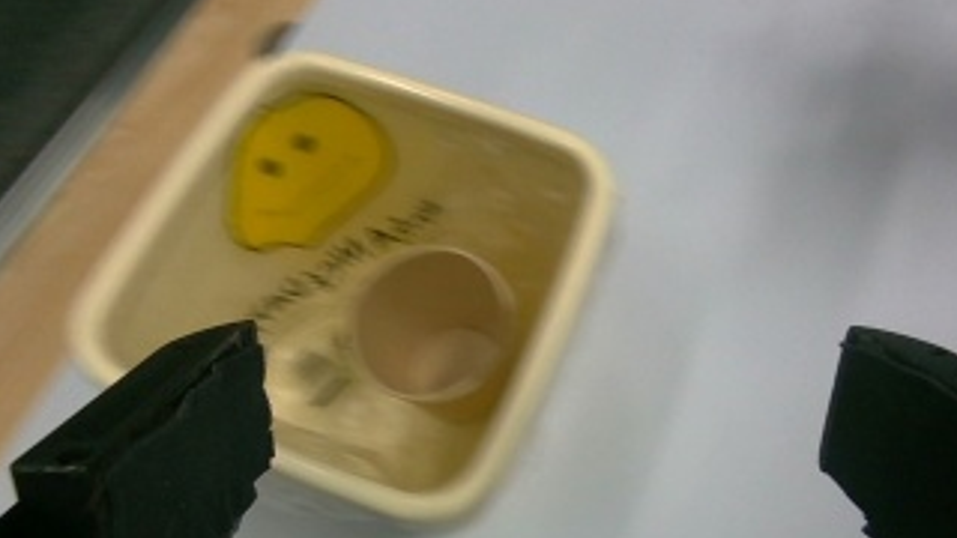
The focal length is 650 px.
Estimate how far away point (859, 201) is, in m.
0.404
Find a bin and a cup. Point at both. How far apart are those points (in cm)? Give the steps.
Bin: pixel (548, 354), depth ≈ 22.1 cm
Cup: pixel (435, 324), depth ≈ 36.6 cm
Difference in the image plane ≈ 5.1 cm
Depth difference = 36.6 − 22.1 = 14.5 cm
Straight-line distance = √(difference in the image plane² + depth difference²) = √(5.1² + 14.5²) = 15.4 cm
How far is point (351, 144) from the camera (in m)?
0.303
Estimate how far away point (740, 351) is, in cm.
37.1
